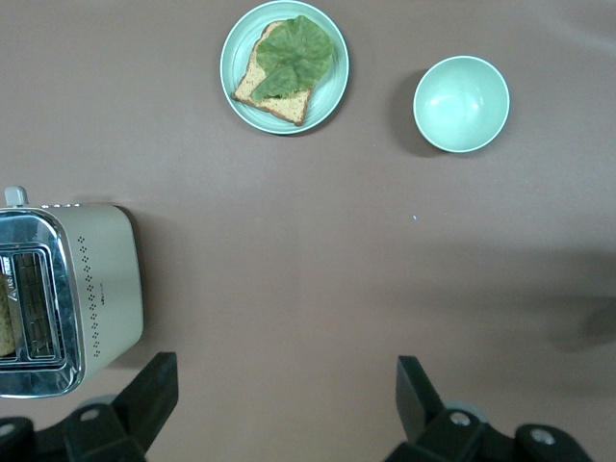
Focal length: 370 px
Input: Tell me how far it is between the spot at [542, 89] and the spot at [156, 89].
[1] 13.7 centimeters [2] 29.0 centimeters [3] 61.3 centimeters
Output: [3]
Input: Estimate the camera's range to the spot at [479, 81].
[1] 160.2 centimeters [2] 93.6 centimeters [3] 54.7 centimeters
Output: [3]
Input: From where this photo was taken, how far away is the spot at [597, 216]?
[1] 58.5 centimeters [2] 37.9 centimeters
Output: [1]
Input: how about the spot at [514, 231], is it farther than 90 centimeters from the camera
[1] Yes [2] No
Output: [2]
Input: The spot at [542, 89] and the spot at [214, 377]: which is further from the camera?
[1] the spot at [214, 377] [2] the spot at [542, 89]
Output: [1]
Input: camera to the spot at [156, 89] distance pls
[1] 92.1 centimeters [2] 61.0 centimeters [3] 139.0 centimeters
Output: [2]
